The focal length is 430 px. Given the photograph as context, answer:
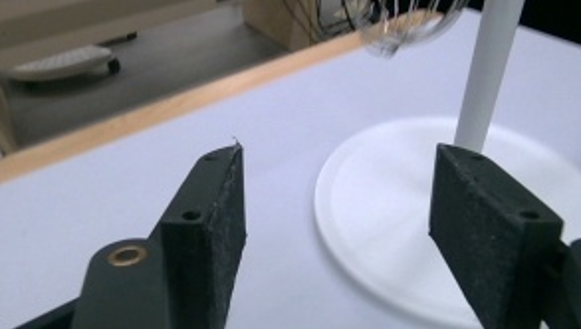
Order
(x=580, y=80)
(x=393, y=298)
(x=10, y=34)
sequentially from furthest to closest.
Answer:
(x=10, y=34) → (x=580, y=80) → (x=393, y=298)

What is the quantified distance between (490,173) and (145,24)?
4.673ft

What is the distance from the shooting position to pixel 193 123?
0.431m

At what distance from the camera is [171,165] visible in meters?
0.383

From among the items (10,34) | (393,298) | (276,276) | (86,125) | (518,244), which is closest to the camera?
(518,244)

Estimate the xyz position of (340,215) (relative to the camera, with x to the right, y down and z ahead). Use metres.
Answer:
(0.036, 0.037, 0.315)

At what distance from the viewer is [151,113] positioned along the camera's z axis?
46.5 cm

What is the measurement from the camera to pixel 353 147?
1.217ft

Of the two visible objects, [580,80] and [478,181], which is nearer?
[478,181]

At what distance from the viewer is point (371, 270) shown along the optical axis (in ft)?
0.904

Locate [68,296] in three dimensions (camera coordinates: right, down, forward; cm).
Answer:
(-14.7, 8.7, 28.6)

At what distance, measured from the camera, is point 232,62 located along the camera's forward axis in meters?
1.778

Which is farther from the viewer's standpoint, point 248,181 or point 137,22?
point 137,22

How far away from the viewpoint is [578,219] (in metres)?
0.299

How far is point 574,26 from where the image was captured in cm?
104.4

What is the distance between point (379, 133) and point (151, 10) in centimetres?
117.2

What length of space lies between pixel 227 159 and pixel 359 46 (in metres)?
0.483

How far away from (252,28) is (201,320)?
2.050 metres

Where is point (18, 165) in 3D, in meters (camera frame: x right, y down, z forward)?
(-0.263, 0.001, 0.416)

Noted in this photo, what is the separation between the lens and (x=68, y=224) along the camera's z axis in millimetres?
336

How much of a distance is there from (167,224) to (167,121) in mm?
383

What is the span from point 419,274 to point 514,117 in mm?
216
